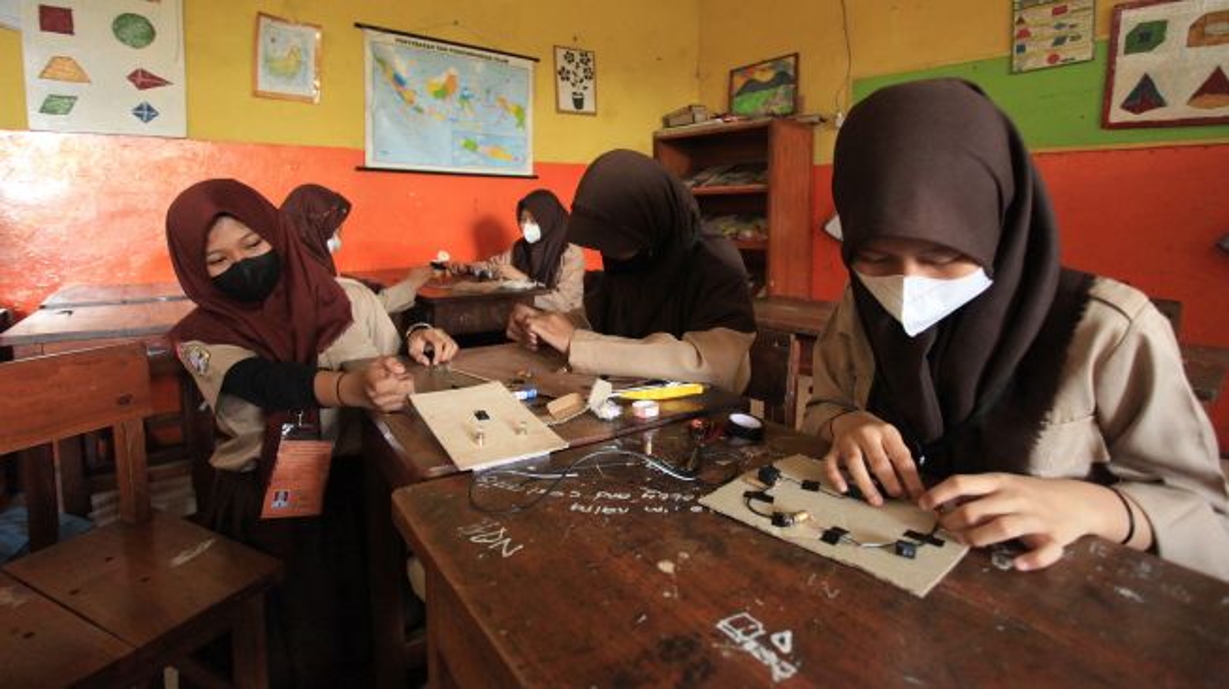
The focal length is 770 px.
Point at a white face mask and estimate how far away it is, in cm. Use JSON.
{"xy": [925, 296], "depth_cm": 79.1}
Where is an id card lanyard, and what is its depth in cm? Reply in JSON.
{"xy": [298, 469], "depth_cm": 119.1}
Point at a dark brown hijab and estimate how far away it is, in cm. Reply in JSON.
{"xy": [979, 219], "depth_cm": 74.5}
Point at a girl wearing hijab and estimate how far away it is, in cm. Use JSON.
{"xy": [650, 285], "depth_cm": 149.3}
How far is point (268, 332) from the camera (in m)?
1.353
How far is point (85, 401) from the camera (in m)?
1.144
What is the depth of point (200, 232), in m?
1.272
